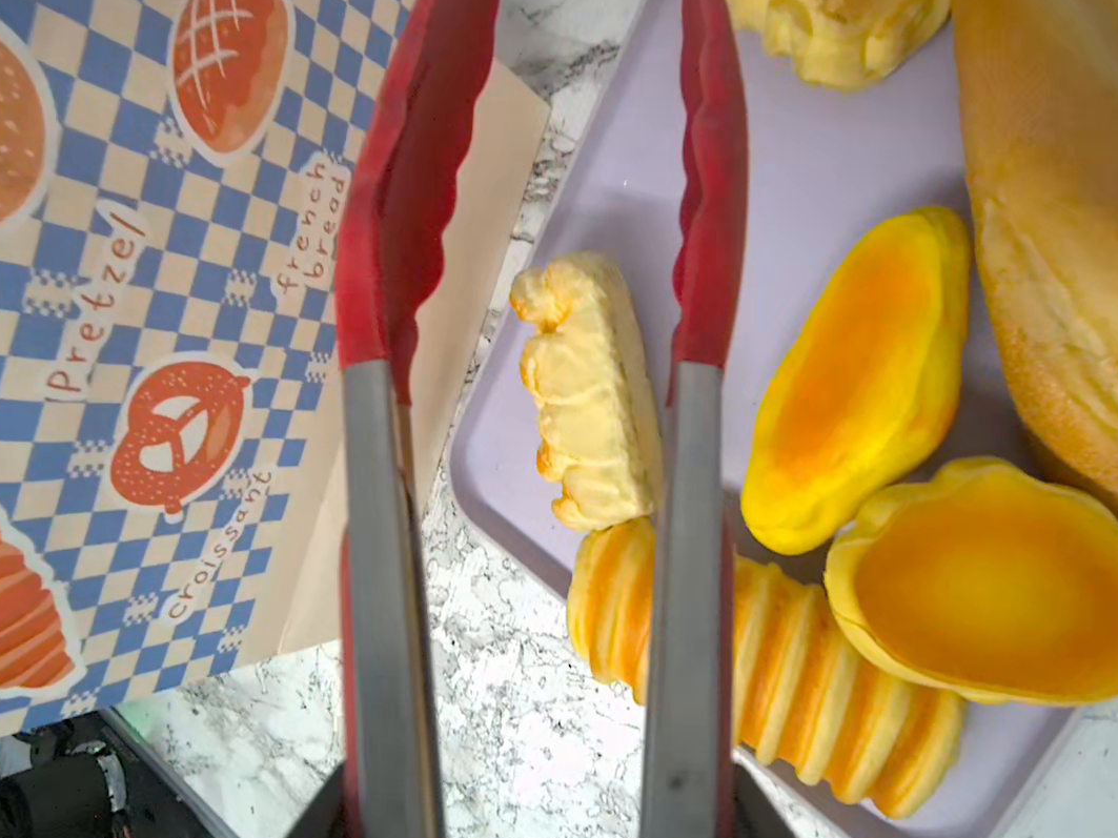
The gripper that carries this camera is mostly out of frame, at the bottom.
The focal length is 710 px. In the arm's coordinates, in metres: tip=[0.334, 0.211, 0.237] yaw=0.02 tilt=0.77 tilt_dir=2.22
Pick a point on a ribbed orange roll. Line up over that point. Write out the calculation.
Ribbed orange roll: pixel (821, 701)
Going straight down, the gripper lands at: (536, 803)
Error right in the image ≈ 0.009 m
Error up in the image ≈ -0.026 m, after correcting for the viewing angle (in raw pixels, the point is above the landing spot)
Image right, in the arm's axes = (cos(yaw), sin(yaw)) = (cos(0.02), sin(0.02)) = (1.000, 0.020)
Image up, in the arm's axes = (-sin(yaw), cos(yaw)) = (-0.020, 1.000)
Move = error right * image right + error up * image up = 0.009 * (1.000, 0.020) + (-0.026) * (-0.020, 1.000) = (0.010, -0.026) m
Goal = tip + move = (0.334, 0.211) + (0.010, -0.026) = (0.344, 0.185) m
Length of the move = sqrt(0.010^2 + (-0.026)^2) = 0.028 m
Lined up before the move (within 0.02 m)? 0.028 >= 0.02, so no
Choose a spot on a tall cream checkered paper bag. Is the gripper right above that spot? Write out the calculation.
Tall cream checkered paper bag: pixel (1, 286)
Going straight down, the gripper lands at: (536, 803)
Error right in the image ≈ -0.164 m
Error up in the image ≈ 0.090 m
Image right, in the arm's axes = (cos(yaw), sin(yaw)) = (cos(0.02), sin(0.02)) = (1.000, 0.020)
Image up, in the arm's axes = (-sin(yaw), cos(yaw)) = (-0.020, 1.000)
Move = error right * image right + error up * image up = -0.164 * (1.000, 0.020) + 0.090 * (-0.020, 1.000) = (-0.166, 0.087) m
Goal = tip + move = (0.334, 0.211) + (-0.166, 0.087) = (0.168, 0.298) m
Length of the move = sqrt((-0.166)^2 + 0.087^2) = 0.187 m
Lined up (within 0.02 m)? 0.187 >= 0.02, so no
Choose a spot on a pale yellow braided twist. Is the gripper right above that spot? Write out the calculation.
Pale yellow braided twist: pixel (590, 394)
Going straight down, the gripper lands at: (536, 803)
Error right in the image ≈ -0.069 m, after correcting for the viewing angle (in raw pixels, the point is right of the landing spot)
Error up in the image ≈ 0.076 m
Image right, in the arm's axes = (cos(yaw), sin(yaw)) = (cos(0.02), sin(0.02)) = (1.000, 0.020)
Image up, in the arm's axes = (-sin(yaw), cos(yaw)) = (-0.020, 1.000)
Move = error right * image right + error up * image up = -0.069 * (1.000, 0.020) + 0.076 * (-0.020, 1.000) = (-0.071, 0.075) m
Goal = tip + move = (0.334, 0.211) + (-0.071, 0.075) = (0.263, 0.286) m
Length of the move = sqrt((-0.071)^2 + 0.075^2) = 0.103 m
Lined up (within 0.02 m)? 0.103 >= 0.02, so no
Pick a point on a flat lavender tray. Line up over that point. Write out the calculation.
Flat lavender tray: pixel (821, 155)
Going straight down, the gripper lands at: (536, 803)
Error right in the image ≈ 0.015 m
Error up in the image ≈ 0.171 m
Image right, in the arm's axes = (cos(yaw), sin(yaw)) = (cos(0.02), sin(0.02)) = (1.000, 0.020)
Image up, in the arm's axes = (-sin(yaw), cos(yaw)) = (-0.020, 1.000)
Move = error right * image right + error up * image up = 0.015 * (1.000, 0.020) + 0.171 * (-0.020, 1.000) = (0.012, 0.171) m
Goal = tip + move = (0.334, 0.211) + (0.012, 0.171) = (0.346, 0.382) m
Length of the move = sqrt(0.012^2 + 0.171^2) = 0.171 m
Lined up before the move (within 0.02 m)? 0.171 >= 0.02, so no
